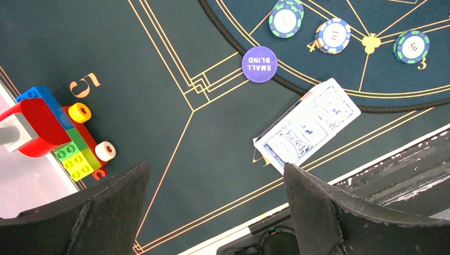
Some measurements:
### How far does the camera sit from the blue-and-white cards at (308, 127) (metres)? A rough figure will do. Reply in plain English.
Measured from the camera, the blue-and-white cards at (308, 127) is 0.30 metres away.

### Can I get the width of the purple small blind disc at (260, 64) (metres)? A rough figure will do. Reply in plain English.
Side to side, the width of the purple small blind disc at (260, 64) is about 0.05 metres.

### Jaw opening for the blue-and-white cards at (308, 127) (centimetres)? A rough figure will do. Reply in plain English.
To grasp the blue-and-white cards at (308, 127), the gripper must open about 7 centimetres.

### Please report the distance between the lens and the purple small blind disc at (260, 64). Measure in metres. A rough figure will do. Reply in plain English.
The z-distance from the camera to the purple small blind disc at (260, 64) is 0.30 metres.

